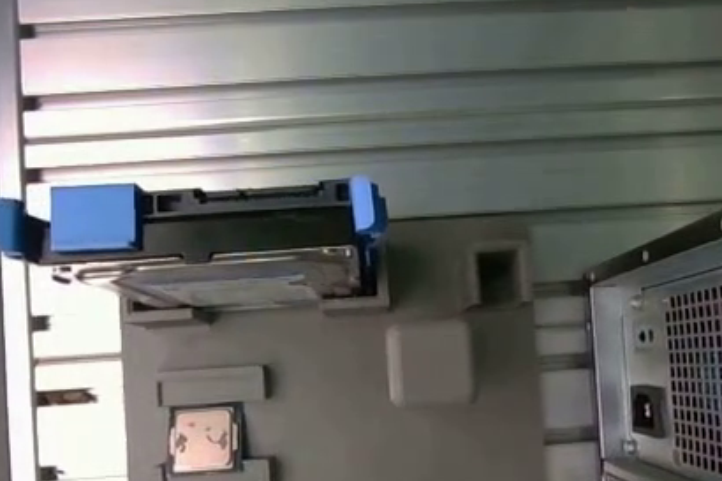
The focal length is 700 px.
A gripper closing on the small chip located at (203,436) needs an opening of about 3.5 cm.
